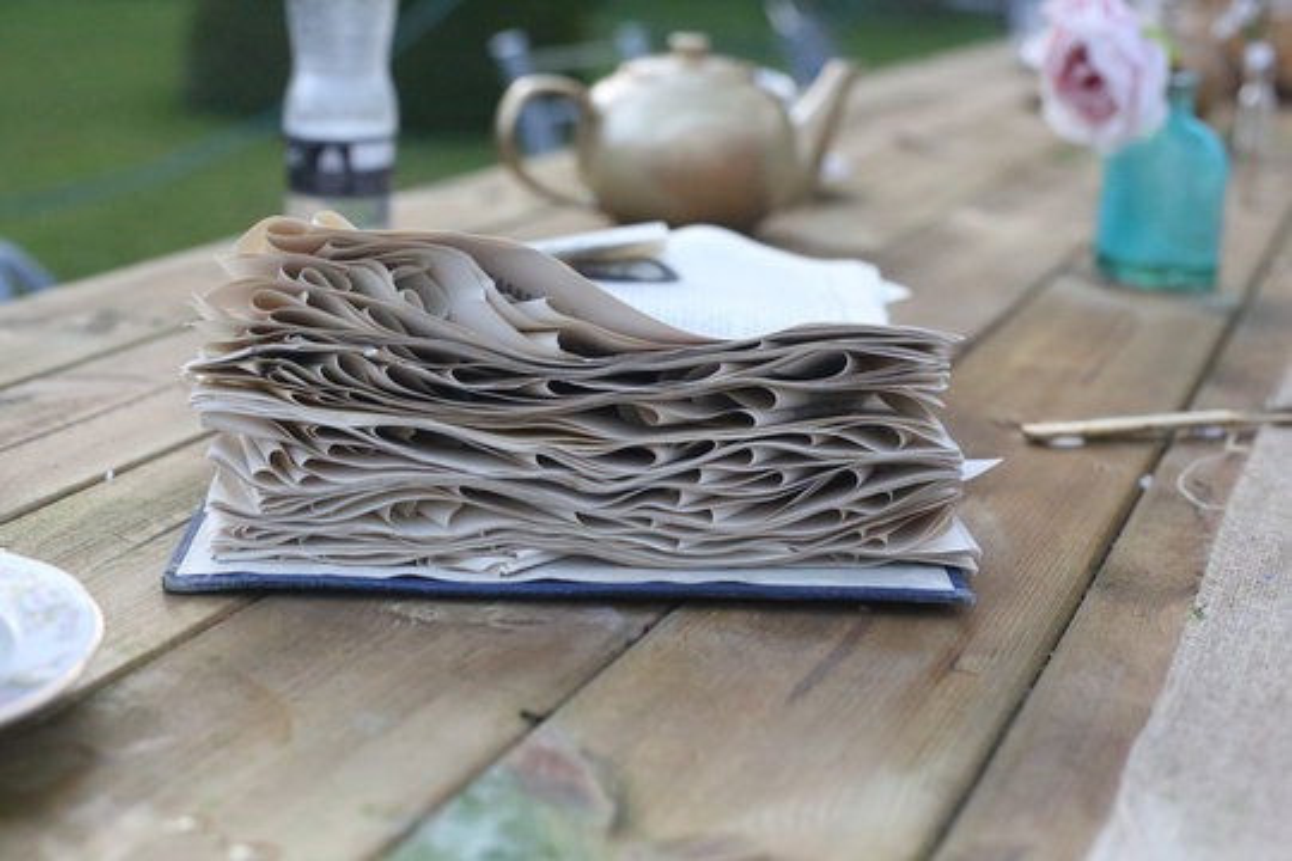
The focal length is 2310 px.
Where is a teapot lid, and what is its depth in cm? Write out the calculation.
Location: (690, 60)
Edges: (625, 63), (752, 70)
Span in pixels = sqrt((752 - 625)**2 + (70 - 63)**2) = 127 px
Actual span ~ 8.4 cm
Distance = focal length * actual span / span in pixels = 2310 * 8.4 / 127 = 152.8 cm
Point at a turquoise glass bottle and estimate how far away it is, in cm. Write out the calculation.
Location: (1166, 202)
Edges: (1147, 288), (1192, 72)
Span in pixels = sqrt((1192 - 1147)**2 + (288 - 72)**2) = 221 px
Actual span ~ 14.0 cm
Distance = focal length * actual span / span in pixels = 2310 * 14.0 / 221 = 146.3 cm
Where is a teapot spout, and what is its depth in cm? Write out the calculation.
Location: (821, 118)
Edges: (802, 192), (838, 60)
Span in pixels = sqrt((838 - 802)**2 + (192 - 60)**2) = 137 px
Actual span ~ 9.3 cm
Distance = focal length * actual span / span in pixels = 2310 * 9.3 / 137 = 156.8 cm
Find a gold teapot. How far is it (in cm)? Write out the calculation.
Location: (687, 135)
Edges: (496, 135), (831, 135)
Span in pixels = 831 - 496 = 335 px
Actual span ~ 21.8 cm
Distance = focal length * actual span / span in pixels = 2310 * 21.8 / 335 = 150.3 cm
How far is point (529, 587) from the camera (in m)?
1.022
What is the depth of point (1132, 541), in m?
1.094
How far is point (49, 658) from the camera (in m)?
0.936
